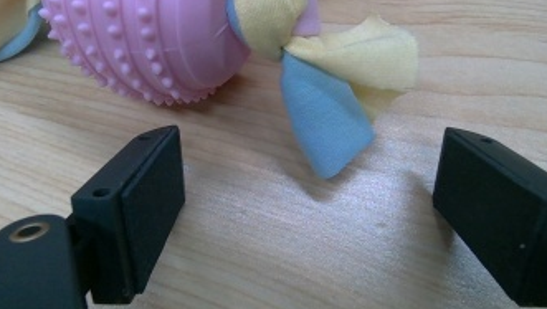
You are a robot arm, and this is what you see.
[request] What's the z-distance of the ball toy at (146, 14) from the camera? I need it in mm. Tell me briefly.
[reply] Depth: 74 millimetres.
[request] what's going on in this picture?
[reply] an open black gripper is over a light wood-grain surface, with a pink studded rubber toy that has yellow and blue fabric tied at its end.
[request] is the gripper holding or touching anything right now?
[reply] no, the gripper is open with nothing between its jaws.
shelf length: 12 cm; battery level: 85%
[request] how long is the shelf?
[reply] 12 cm
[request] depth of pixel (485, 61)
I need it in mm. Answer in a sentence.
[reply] It's 124 millimetres away.
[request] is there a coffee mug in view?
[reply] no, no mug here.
